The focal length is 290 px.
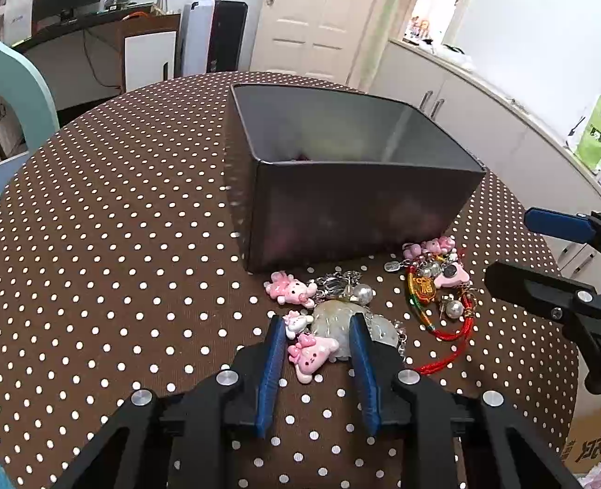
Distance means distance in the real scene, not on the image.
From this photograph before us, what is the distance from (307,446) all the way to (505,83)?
1618 millimetres

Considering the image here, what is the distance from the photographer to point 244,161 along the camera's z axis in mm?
118

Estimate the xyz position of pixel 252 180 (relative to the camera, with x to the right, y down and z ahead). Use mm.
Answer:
(-19, -25, 109)

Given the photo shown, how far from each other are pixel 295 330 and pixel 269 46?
7.069ft

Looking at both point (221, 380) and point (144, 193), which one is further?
point (144, 193)

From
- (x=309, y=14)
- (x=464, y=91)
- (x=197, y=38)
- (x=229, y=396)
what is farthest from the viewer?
(x=309, y=14)

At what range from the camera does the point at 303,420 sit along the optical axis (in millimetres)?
105

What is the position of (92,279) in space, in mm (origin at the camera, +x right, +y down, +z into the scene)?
(-113, 18, 125)

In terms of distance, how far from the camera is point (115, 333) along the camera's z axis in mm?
111

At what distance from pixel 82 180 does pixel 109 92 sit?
2.078 meters

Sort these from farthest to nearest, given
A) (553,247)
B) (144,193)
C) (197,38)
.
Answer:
1. (197,38)
2. (553,247)
3. (144,193)

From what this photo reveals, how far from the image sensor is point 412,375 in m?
0.074

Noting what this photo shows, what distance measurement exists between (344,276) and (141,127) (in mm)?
235

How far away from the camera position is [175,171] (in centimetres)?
19.4

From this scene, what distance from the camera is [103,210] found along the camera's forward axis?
157 millimetres

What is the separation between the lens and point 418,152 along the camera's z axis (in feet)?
0.660

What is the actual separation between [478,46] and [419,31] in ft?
13.641

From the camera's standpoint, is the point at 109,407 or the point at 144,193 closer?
the point at 109,407

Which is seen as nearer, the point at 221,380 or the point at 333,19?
the point at 221,380

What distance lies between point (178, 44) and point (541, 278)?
162.9 cm

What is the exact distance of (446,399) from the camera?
0.203 ft

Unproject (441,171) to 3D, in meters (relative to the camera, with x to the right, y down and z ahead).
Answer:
(0.075, -0.039, 0.136)

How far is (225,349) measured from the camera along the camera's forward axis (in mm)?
120
